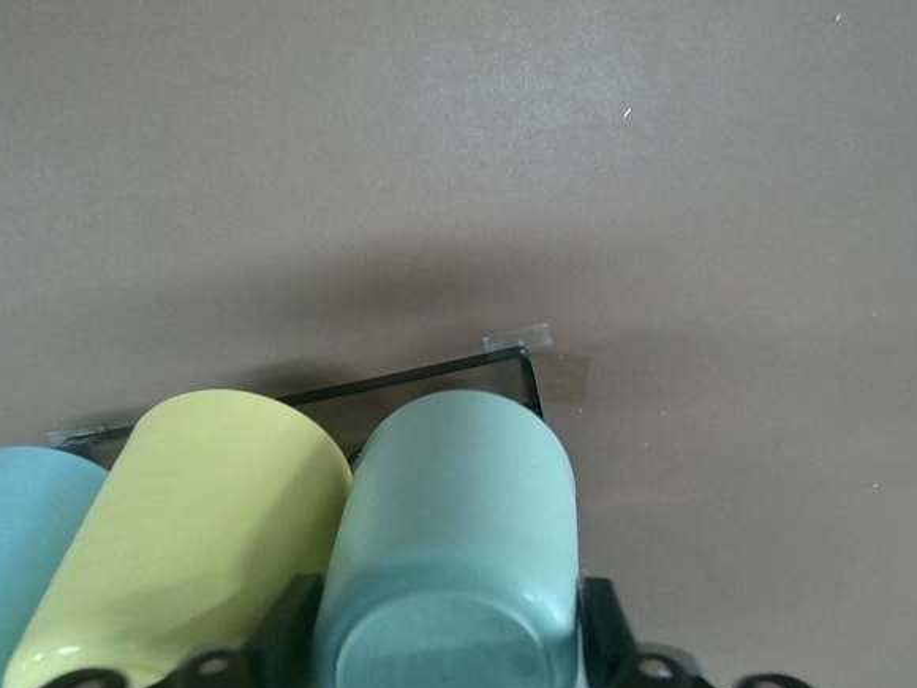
<question>sideways + vertical offset from gripper axis to the yellow cup at (195, 524)
Give it in centimetres.</question>
<answer>6.4 cm to the left, 2.6 cm up</answer>
<question>How far do the arm's fingertips sit from the mint green cup at (448, 540) in centimetres?</question>
<answer>4.2 cm</answer>
